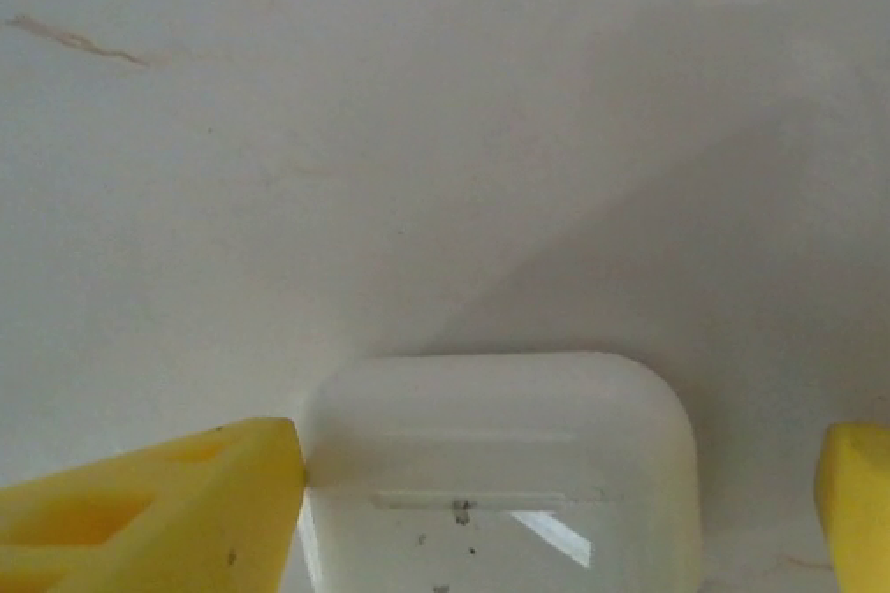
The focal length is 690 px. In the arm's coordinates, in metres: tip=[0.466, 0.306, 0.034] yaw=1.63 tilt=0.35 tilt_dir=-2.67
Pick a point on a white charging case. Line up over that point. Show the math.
White charging case: pixel (502, 497)
Spot straight below the gripper: (558, 452)
Gap right in the image ≈ -0.006 m
Gap up in the image ≈ -0.004 m
Image right, in the arm's axes = (cos(yaw), sin(yaw)) = (cos(1.63), sin(1.63)) = (-0.059, 0.998)
Image up, in the arm's axes = (-sin(yaw), cos(yaw)) = (-0.998, -0.059)
Move = gap right * image right + gap up * image up = -0.006 * (-0.059, 0.998) + (-0.004) * (-0.998, -0.059) = (0.004, -0.006) m
Goal = tip + move = (0.466, 0.306) + (0.004, -0.006) = (0.470, 0.300) m
Distance to move = sqrt(0.004^2 + (-0.006)^2) = 0.007 m
Lined up already (within 0.02 m)? 0.007 < 0.02, so yes
